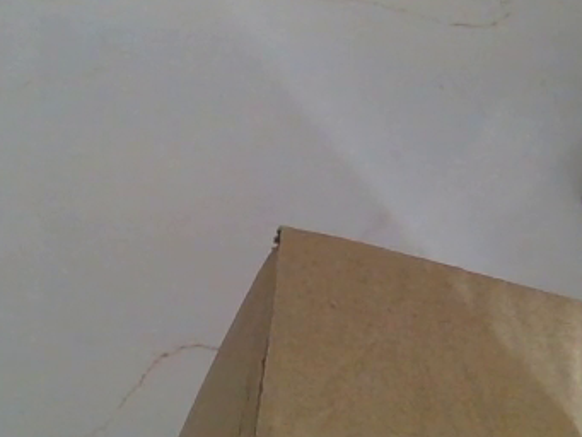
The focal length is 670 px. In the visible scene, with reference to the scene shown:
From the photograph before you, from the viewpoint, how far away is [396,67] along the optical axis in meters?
0.39

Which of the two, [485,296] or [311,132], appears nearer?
[485,296]

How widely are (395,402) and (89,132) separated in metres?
0.25

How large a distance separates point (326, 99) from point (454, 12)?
5.56 inches

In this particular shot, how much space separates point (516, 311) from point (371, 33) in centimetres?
33.0

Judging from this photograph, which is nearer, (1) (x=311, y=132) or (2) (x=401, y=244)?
(2) (x=401, y=244)

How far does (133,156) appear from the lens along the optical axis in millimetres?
301

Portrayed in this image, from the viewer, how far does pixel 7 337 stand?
0.24 metres

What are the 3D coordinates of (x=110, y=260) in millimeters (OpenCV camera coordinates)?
(-72, 17, 267)

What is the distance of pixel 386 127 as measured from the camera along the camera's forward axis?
361mm

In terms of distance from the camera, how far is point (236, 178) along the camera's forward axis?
0.31 m

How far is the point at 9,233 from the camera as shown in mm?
261

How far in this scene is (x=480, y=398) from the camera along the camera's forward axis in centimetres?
8.9

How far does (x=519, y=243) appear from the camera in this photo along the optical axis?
0.34m

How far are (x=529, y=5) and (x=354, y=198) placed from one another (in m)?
0.25

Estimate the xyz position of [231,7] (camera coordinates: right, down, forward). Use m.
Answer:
(-0.033, -0.116, 0.381)

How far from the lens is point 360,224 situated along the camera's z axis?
0.32 m

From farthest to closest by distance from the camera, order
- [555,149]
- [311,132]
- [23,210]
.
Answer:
[555,149] > [311,132] > [23,210]

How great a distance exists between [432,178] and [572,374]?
0.845 feet

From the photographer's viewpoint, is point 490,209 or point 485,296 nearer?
point 485,296

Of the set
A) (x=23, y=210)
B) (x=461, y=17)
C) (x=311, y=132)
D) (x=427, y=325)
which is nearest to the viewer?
(x=427, y=325)

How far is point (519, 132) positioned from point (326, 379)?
0.34 m

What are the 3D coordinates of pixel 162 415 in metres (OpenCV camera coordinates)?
(-0.046, 0.071, 0.237)
